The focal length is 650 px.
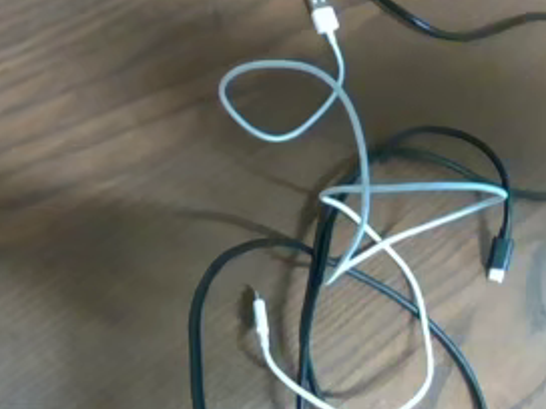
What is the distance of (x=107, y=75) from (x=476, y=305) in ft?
0.847

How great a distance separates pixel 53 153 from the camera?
0.327m

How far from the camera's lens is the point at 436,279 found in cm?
40.2

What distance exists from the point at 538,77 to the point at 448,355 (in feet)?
0.727

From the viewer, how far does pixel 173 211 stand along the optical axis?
345 mm

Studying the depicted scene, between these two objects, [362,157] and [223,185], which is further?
[362,157]

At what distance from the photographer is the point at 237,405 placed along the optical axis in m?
0.329

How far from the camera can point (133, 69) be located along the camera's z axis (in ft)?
1.182

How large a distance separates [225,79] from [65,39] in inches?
3.63

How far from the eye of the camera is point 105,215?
0.329 metres

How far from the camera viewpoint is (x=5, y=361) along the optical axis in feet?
0.949

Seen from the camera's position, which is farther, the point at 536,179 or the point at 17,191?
the point at 536,179

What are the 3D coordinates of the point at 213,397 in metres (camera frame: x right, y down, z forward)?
(-0.030, 0.098, 0.325)

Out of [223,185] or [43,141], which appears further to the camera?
[223,185]

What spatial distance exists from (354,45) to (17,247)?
0.246 metres

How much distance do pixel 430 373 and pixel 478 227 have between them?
4.05 inches

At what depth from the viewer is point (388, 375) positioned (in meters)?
0.370

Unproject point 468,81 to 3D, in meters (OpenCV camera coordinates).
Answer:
(0.130, -0.082, 0.460)

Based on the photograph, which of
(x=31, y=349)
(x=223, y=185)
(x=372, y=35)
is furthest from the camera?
(x=372, y=35)

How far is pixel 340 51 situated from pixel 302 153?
0.257ft

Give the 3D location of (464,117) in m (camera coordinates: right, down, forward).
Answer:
(0.125, -0.057, 0.449)

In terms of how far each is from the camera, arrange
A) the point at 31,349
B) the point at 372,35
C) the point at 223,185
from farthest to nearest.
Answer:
the point at 372,35 → the point at 223,185 → the point at 31,349

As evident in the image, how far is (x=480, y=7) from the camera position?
486 millimetres
